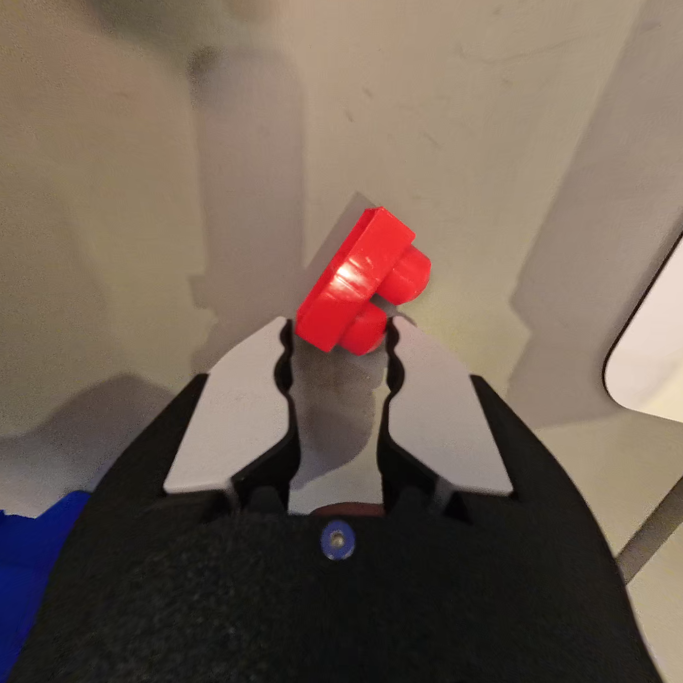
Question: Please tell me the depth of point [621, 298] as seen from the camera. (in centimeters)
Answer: 15.3

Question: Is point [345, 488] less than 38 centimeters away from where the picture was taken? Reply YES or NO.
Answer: YES

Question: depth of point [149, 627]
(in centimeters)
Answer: 4.0

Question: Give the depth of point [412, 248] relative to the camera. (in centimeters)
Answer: 12.5

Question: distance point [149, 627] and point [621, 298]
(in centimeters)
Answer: 21.9

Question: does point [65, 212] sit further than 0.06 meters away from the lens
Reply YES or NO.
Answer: YES

